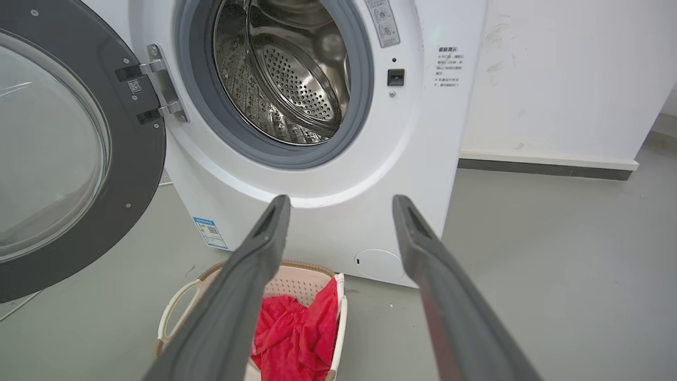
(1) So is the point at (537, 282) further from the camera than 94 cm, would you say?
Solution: No.
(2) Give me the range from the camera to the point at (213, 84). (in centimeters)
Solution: About 50.4 cm.
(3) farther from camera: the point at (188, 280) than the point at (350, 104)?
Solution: Yes.
